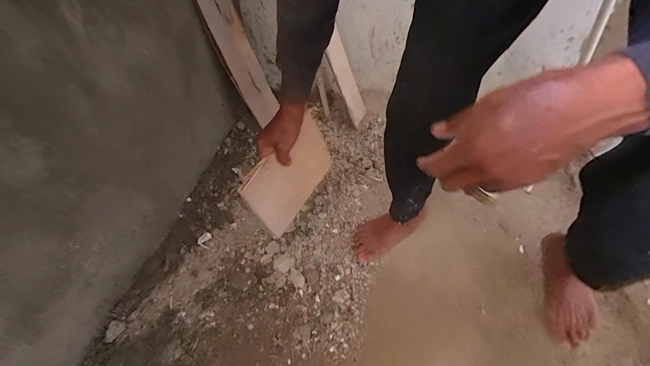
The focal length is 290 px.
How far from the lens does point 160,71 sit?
2.270 ft

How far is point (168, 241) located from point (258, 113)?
19.79 inches

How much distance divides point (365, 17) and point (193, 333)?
3.042ft

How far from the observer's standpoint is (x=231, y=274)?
68.5 cm

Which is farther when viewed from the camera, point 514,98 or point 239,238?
point 239,238

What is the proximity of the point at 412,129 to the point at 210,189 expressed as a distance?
62.0 centimetres

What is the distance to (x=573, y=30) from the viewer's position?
0.775 m

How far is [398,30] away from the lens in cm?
84.9

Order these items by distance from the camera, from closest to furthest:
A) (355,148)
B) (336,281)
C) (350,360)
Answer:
(350,360)
(336,281)
(355,148)

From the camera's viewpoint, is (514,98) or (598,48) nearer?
(514,98)

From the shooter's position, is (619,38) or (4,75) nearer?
(4,75)

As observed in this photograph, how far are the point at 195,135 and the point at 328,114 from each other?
44.5 centimetres

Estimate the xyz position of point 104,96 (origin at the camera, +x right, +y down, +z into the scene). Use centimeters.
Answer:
(-44.8, -17.5, 57.9)

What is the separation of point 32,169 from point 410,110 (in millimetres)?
562

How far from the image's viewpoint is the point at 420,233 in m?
0.783

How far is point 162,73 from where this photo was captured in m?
0.704

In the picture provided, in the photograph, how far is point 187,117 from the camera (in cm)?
84.4

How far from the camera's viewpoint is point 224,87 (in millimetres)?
941

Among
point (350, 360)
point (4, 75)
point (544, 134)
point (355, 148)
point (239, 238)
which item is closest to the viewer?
point (544, 134)

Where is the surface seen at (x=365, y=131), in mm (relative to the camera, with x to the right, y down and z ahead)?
(141, -177, 981)

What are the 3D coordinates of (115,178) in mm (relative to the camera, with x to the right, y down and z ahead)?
(-443, -9, 603)

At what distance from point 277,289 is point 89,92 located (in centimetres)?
55.0

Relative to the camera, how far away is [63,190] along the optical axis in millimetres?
473
